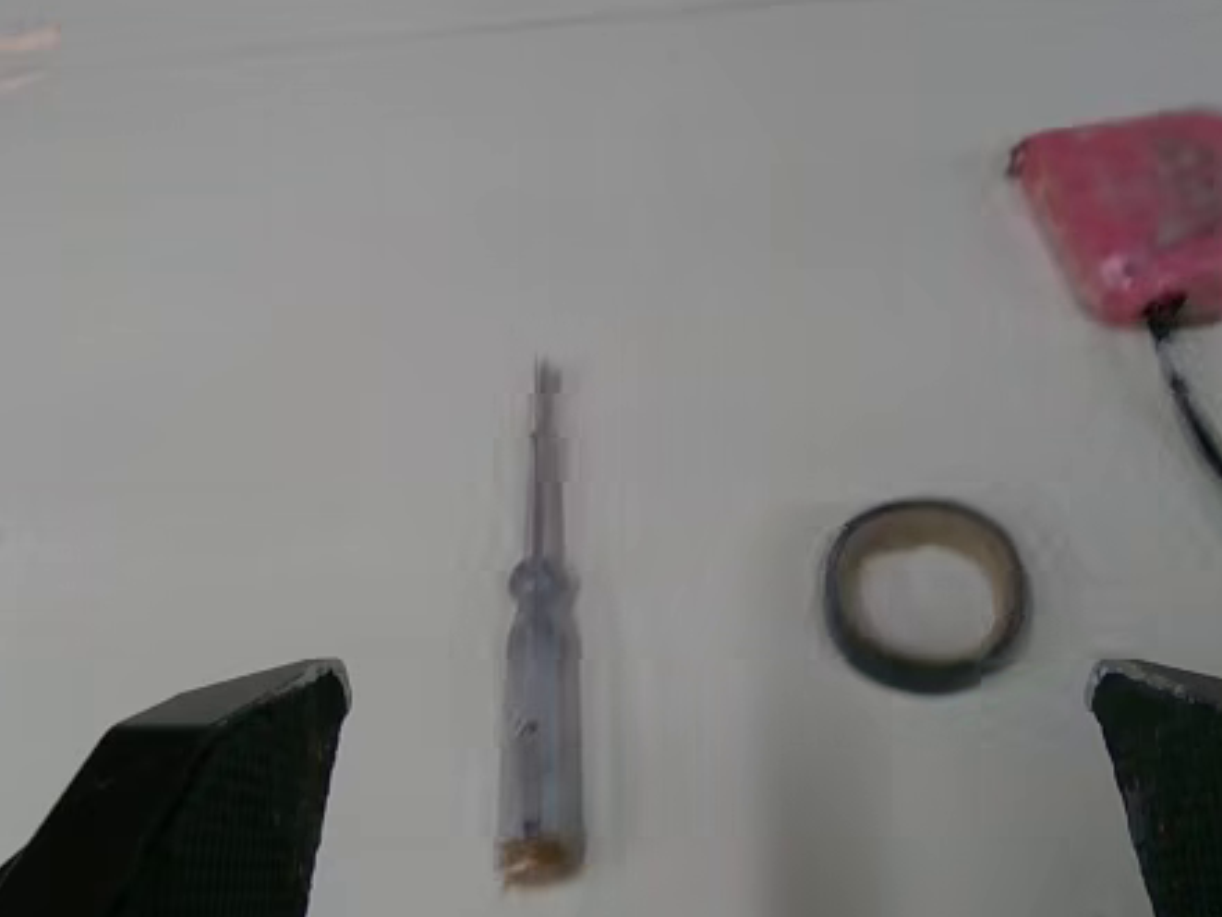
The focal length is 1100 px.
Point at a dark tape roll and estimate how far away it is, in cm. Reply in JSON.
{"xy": [907, 524], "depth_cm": 24.0}
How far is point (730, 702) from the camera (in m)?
0.227
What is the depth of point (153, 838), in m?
0.065
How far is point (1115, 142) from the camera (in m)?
0.270
